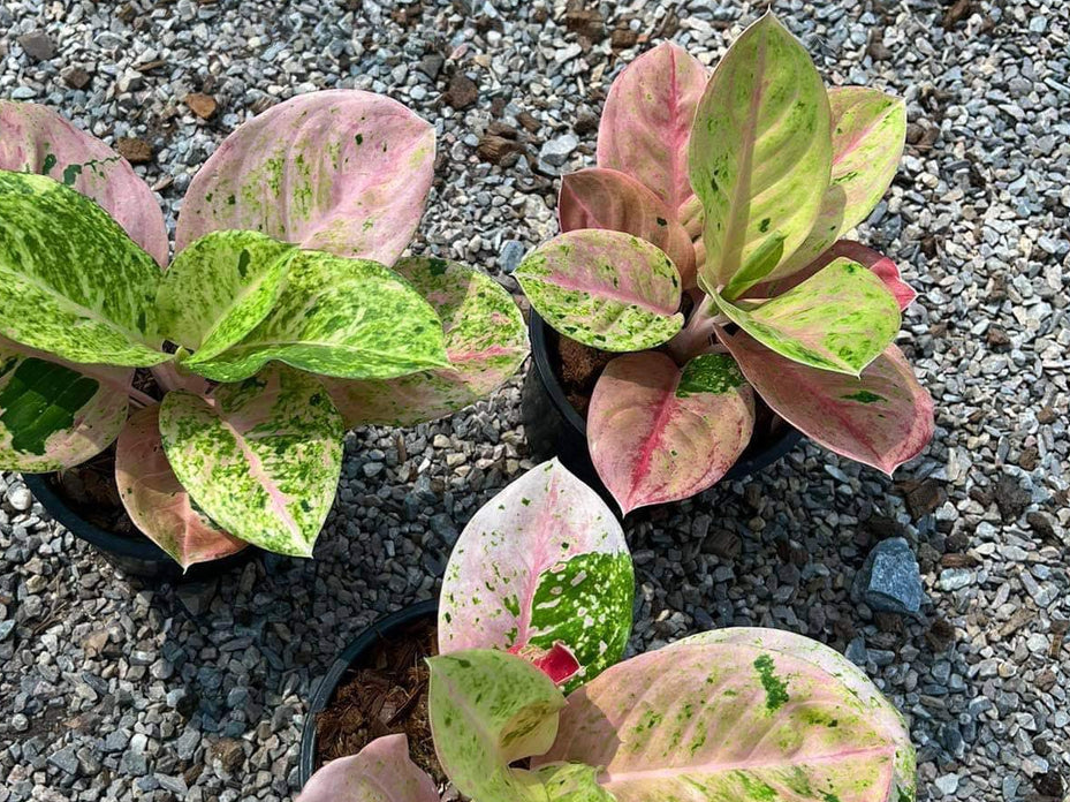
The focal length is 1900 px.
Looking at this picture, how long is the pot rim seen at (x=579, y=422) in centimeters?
13.8 cm

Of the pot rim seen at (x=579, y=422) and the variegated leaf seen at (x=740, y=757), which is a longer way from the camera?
the pot rim

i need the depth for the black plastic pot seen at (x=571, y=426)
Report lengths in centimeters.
100.4 cm

